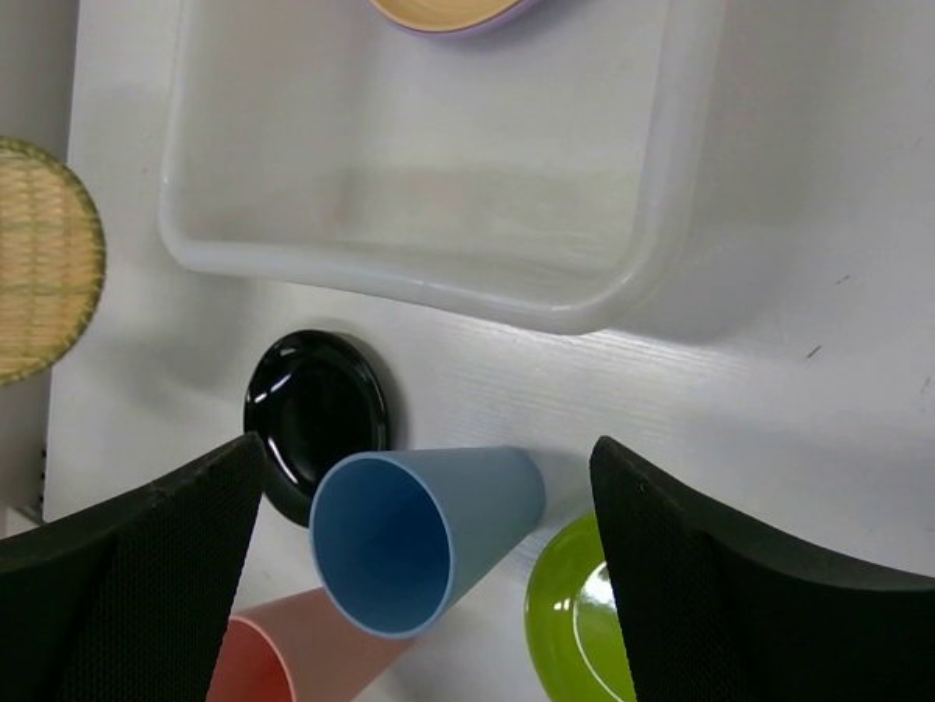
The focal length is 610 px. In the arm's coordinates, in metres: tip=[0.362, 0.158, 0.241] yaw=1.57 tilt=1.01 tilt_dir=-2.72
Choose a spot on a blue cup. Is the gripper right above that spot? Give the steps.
Blue cup: at (410, 528)
Going straight down, the gripper lands at: (666, 405)
Gap right in the picture: about -0.130 m
Gap up in the picture: about -0.072 m
Picture right, in the arm's axes = (cos(yaw), sin(yaw)) = (cos(1.57), sin(1.57)) = (0.001, 1.000)
Picture up, in the arm's axes = (-sin(yaw), cos(yaw)) = (-1.000, 0.001)
Move = gap right * picture right + gap up * picture up = -0.130 * (0.001, 1.000) + (-0.072) * (-1.000, 0.001) = (0.072, -0.130) m
New position = tip + move = (0.362, 0.158) + (0.072, -0.130) = (0.434, 0.028) m
Length of the move = sqrt(0.072^2 + (-0.130)^2) = 0.149 m
Lined up (within 0.02 m)? 0.149 >= 0.02, so no
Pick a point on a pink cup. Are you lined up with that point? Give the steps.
Pink cup: at (296, 662)
Going straight down, the gripper lands at: (666, 405)
Gap right in the picture: about -0.164 m
Gap up in the picture: about -0.137 m
Picture right, in the arm's axes = (cos(yaw), sin(yaw)) = (cos(1.57), sin(1.57)) = (0.001, 1.000)
Picture up, in the arm's axes = (-sin(yaw), cos(yaw)) = (-1.000, 0.001)
Move = gap right * picture right + gap up * picture up = -0.164 * (0.001, 1.000) + (-0.137) * (-1.000, 0.001) = (0.137, -0.164) m
New position = tip + move = (0.362, 0.158) + (0.137, -0.164) = (0.499, -0.006) m
Length of the move = sqrt(0.137^2 + (-0.164)^2) = 0.214 m
Lined up (within 0.02 m)? 0.214 >= 0.02, so no
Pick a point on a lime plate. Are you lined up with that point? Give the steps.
Lime plate: at (572, 626)
Going straight down, the gripper lands at: (666, 405)
Gap right in the picture: about -0.053 m
Gap up in the picture: about -0.132 m
Picture right, in the arm's axes = (cos(yaw), sin(yaw)) = (cos(1.57), sin(1.57)) = (0.001, 1.000)
Picture up, in the arm's axes = (-sin(yaw), cos(yaw)) = (-1.000, 0.001)
Move = gap right * picture right + gap up * picture up = -0.053 * (0.001, 1.000) + (-0.132) * (-1.000, 0.001) = (0.132, -0.053) m
New position = tip + move = (0.362, 0.158) + (0.132, -0.053) = (0.494, 0.105) m
Length of the move = sqrt(0.132^2 + (-0.053)^2) = 0.142 m
Lined up (within 0.02 m)? 0.142 >= 0.02, so no
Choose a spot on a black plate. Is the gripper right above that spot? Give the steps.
Black plate: at (317, 407)
Going straight down, the gripper lands at: (666, 405)
Gap right in the picture: about -0.255 m
Gap up in the picture: about -0.008 m
Picture right, in the arm's axes = (cos(yaw), sin(yaw)) = (cos(1.57), sin(1.57)) = (0.001, 1.000)
Picture up, in the arm's axes = (-sin(yaw), cos(yaw)) = (-1.000, 0.001)
Move = gap right * picture right + gap up * picture up = -0.255 * (0.001, 1.000) + (-0.008) * (-1.000, 0.001) = (0.008, -0.255) m
New position = tip + move = (0.362, 0.158) + (0.008, -0.255) = (0.370, -0.097) m
Length of the move = sqrt(0.008^2 + (-0.255)^2) = 0.255 m
Lined up (within 0.02 m)? 0.255 >= 0.02, so no
